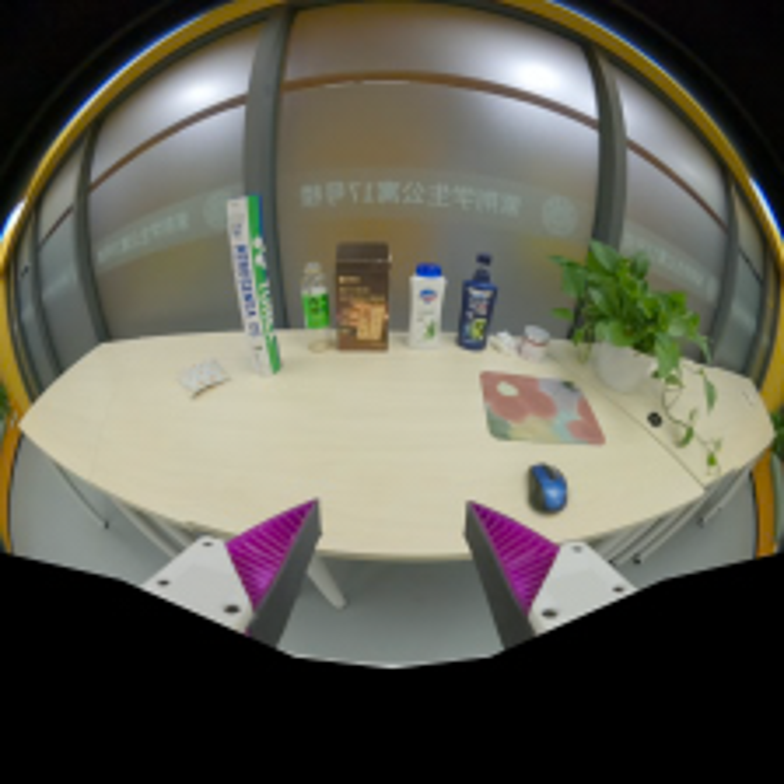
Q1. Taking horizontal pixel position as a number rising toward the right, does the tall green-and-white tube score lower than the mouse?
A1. Yes

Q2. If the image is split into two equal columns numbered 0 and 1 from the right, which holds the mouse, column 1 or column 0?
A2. Column 0

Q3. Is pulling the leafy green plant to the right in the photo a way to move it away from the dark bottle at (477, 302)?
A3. Yes

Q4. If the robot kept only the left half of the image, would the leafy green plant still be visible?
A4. No

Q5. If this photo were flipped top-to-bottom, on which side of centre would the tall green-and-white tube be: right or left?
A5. Left

